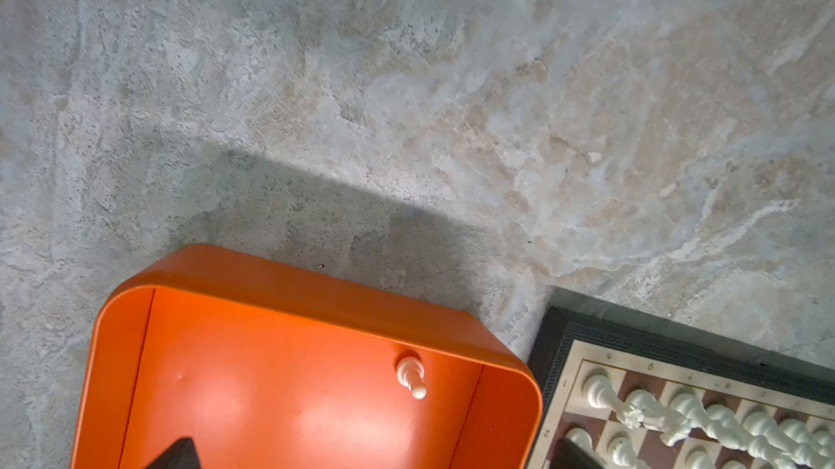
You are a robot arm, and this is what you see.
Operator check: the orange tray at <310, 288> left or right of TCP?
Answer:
Left.
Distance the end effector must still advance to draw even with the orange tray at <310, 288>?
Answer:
Approximately 0.084 m.
